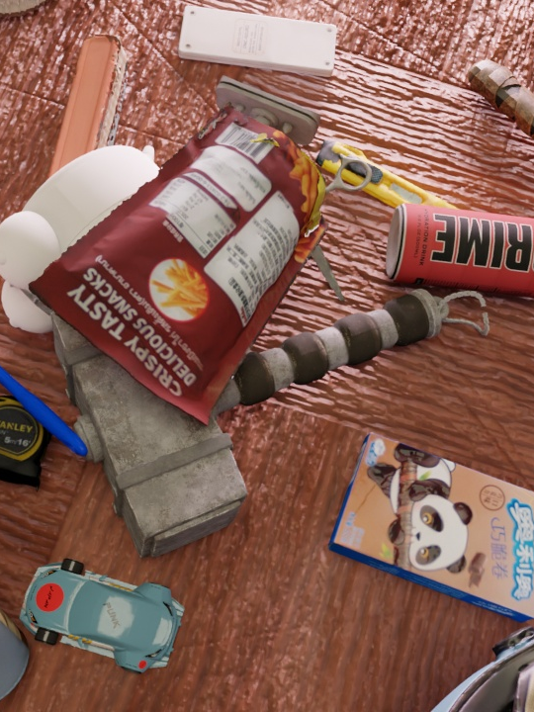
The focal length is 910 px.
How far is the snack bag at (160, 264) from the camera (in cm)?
60.3
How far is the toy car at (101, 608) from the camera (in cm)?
61.0
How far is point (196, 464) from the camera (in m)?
0.628
